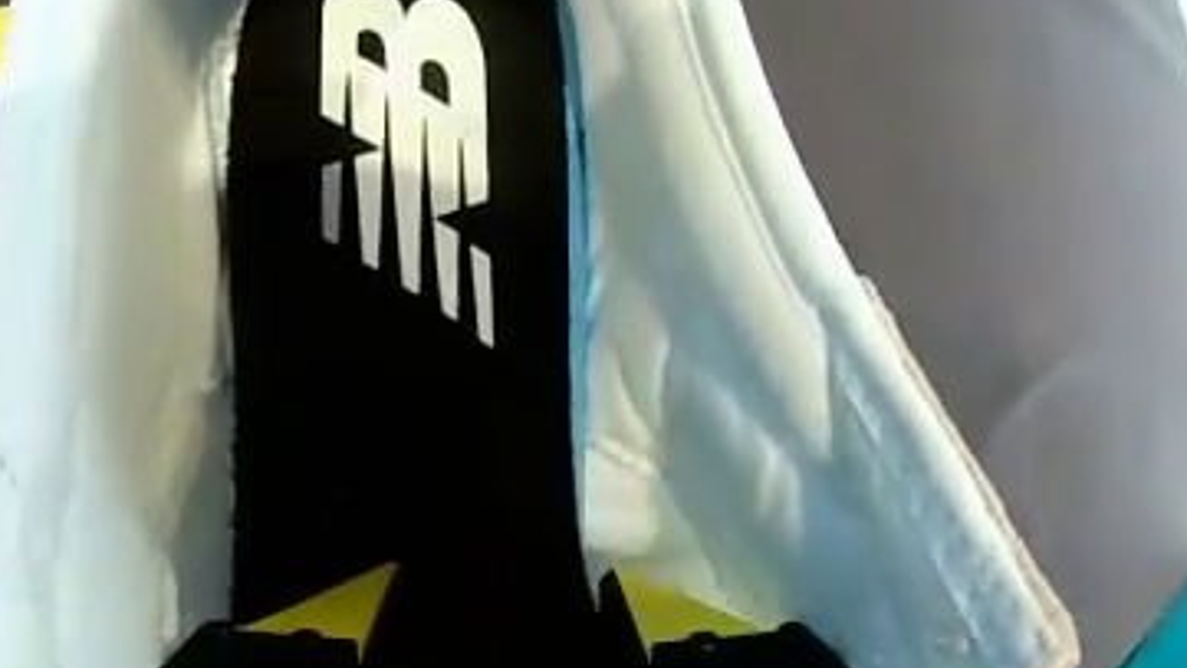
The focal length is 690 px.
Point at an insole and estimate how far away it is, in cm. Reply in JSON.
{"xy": [402, 327], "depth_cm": 10.8}
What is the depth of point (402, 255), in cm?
10.7
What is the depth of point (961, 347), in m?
0.184
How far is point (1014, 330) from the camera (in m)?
0.192
